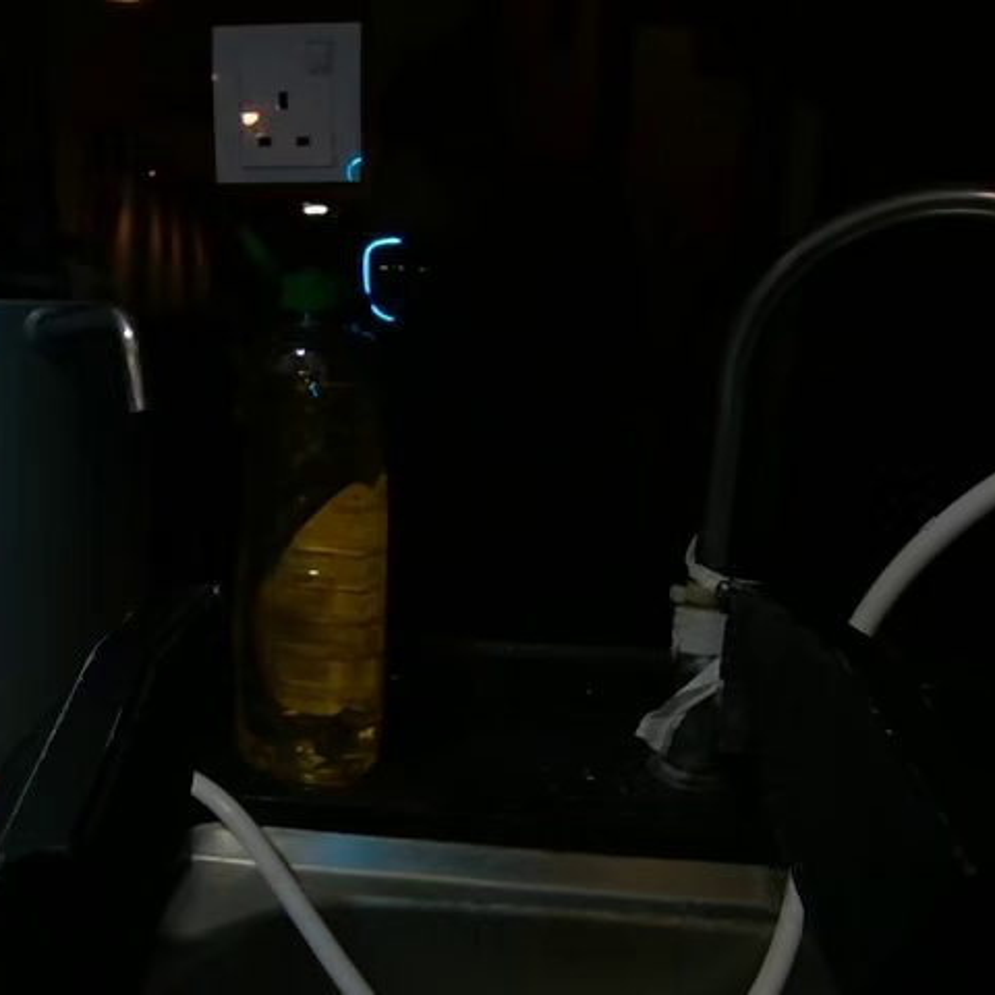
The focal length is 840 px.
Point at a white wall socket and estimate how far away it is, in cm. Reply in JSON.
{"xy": [287, 81], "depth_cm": 45.7}
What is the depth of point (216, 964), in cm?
37.1
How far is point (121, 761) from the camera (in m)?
0.069
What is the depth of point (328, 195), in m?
0.467
